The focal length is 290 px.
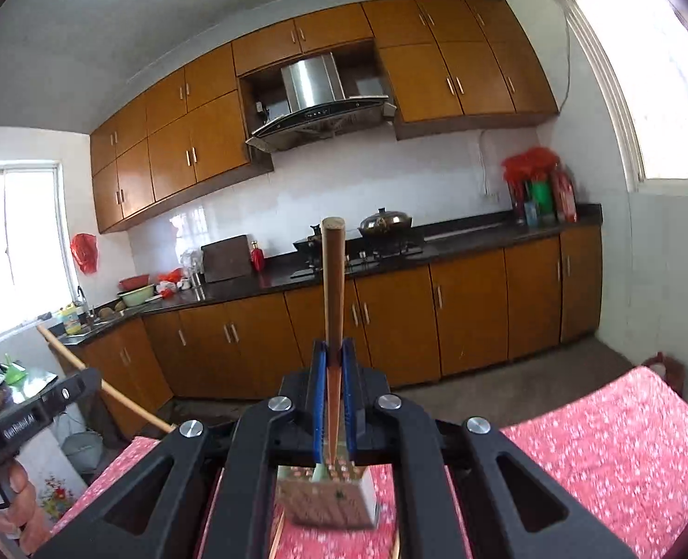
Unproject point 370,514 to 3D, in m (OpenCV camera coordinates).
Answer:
(0.036, 0.292, 0.268)

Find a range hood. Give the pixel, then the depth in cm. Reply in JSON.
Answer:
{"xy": [321, 94], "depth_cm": 142.3}

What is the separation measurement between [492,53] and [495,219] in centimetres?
113.7

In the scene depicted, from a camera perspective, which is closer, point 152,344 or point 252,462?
point 252,462

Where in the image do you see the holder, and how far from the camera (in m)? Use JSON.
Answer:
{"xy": [330, 498], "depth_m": 0.260}

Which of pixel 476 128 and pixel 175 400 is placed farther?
pixel 175 400

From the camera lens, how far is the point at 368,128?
1731 millimetres

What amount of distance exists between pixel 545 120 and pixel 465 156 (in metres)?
0.687

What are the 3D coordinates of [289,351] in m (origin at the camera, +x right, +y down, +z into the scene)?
(-0.295, 0.395, 1.527)

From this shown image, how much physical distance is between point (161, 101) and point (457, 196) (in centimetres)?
221.2

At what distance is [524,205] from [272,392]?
194.2cm

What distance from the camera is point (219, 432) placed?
0.067 metres

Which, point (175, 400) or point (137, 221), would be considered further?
point (137, 221)

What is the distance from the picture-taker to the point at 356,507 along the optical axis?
0.861 ft

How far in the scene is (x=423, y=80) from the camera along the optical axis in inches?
51.00

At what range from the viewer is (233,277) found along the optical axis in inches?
77.91

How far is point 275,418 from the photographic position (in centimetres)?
6.9

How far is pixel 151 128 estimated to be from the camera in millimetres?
1512

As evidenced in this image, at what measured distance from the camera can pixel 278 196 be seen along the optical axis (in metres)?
1.904
